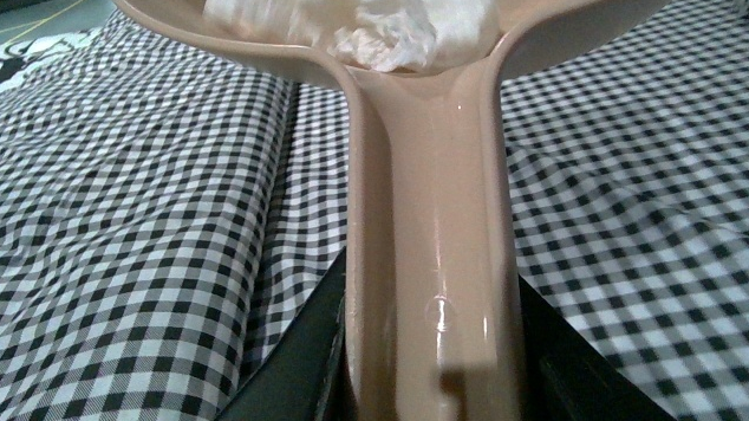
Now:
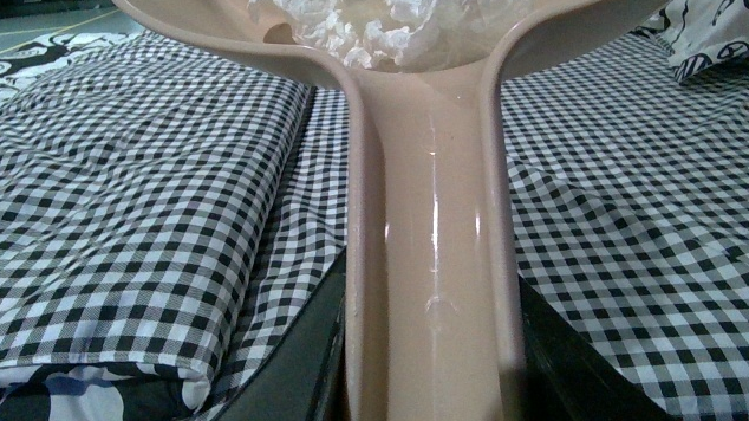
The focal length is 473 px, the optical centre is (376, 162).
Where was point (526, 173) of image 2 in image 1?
[574, 178]
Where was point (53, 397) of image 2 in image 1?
out of view
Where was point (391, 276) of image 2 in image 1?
moved
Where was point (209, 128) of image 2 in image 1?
[168, 169]
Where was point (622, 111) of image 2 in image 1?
[675, 66]
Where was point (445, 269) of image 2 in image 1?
moved
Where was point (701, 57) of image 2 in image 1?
out of view
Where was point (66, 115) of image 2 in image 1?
out of view
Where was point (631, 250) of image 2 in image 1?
[744, 295]
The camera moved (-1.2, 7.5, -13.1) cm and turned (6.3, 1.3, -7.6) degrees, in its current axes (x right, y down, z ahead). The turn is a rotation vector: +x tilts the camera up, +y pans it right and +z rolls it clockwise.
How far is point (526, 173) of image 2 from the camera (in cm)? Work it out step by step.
Match in image 1: (574, 178)
Lens distortion: small
Without the rotation = (574, 178) rotated by (-6.3, -1.3, 7.6) degrees = (557, 256)
Disparity in y = 256 - 173 = 83 px
Pixels from centre = 256 - 162 = 94 px
Depth = (focal length * move down - pixels from centre * move ahead) / disparity = (473 * 7.5 - 94 * (-13.1)) / 83 = (3547.5 - (-1231.4)) / 83 = 4778.9 / 83 = 57.6 cm
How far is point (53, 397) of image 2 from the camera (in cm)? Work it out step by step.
Match in image 1: out of view, so can't triangulate
Depth: about 32.1 cm
